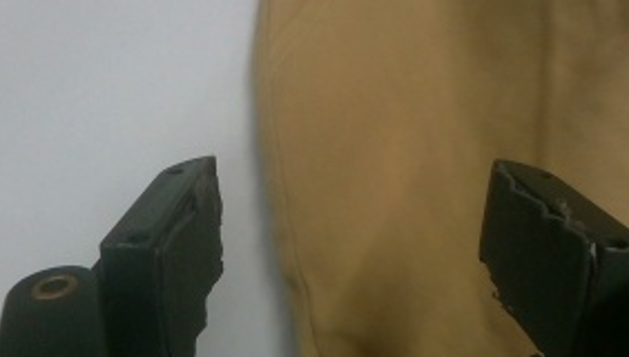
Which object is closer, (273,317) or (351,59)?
(273,317)

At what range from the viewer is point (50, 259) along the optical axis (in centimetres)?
14.7

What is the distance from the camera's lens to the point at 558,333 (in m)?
0.077

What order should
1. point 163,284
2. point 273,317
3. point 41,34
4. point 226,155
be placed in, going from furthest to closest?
point 41,34 → point 226,155 → point 273,317 → point 163,284

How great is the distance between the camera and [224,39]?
178 mm

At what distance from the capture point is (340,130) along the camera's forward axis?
0.527 ft

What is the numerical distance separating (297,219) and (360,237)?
20 mm

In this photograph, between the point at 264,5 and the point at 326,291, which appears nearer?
the point at 326,291

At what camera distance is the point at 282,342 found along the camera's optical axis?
13.4cm

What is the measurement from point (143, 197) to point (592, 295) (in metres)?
0.074

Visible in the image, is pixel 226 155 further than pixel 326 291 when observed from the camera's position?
Yes

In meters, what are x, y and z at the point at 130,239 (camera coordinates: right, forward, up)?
(-0.028, 0.072, -0.009)

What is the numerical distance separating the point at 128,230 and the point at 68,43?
0.451ft

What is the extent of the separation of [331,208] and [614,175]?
0.288 ft

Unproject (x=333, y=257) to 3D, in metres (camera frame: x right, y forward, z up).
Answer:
(0.005, 0.142, -0.023)

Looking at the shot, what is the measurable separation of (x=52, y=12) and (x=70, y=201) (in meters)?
0.082

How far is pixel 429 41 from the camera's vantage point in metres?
0.172

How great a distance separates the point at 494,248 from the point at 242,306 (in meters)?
0.073

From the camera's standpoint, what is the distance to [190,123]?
0.538 feet

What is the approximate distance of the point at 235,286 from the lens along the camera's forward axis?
141mm

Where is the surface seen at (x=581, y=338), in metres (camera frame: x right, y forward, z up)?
(0.040, 0.073, -0.024)

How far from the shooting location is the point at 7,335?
5.8 cm

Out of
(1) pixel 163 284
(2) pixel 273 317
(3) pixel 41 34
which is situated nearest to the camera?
(1) pixel 163 284
